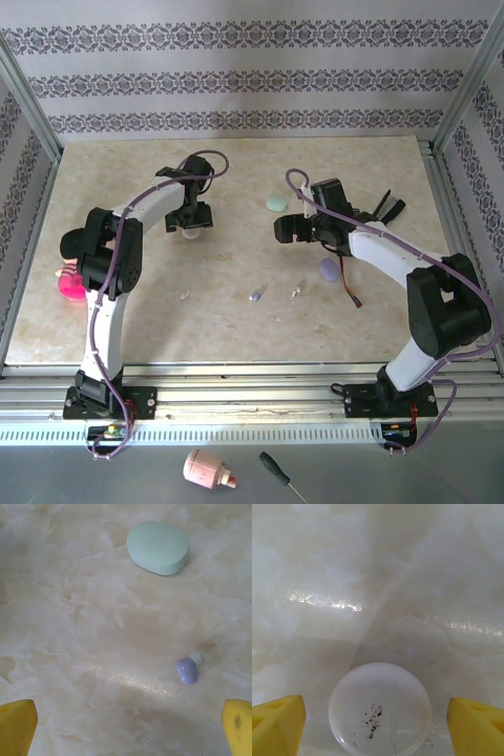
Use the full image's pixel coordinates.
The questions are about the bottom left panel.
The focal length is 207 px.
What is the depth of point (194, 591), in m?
0.193
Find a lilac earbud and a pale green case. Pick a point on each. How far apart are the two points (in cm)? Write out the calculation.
Lilac earbud: at (187, 672), depth ≈ 16.6 cm
Pale green case: at (158, 547), depth ≈ 18.4 cm
Difference in the image plane ≈ 11.0 cm
Depth difference = 18.4 - 16.6 = 1.8 cm
Straight-line distance = sqrt(difference in the image plane^2 + depth difference^2) = sqrt(11.0^2 + 1.8^2) = 11.1 cm
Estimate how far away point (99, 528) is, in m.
0.236
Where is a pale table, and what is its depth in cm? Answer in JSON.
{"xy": [65, 634], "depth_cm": 21.7}
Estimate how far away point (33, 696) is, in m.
0.211
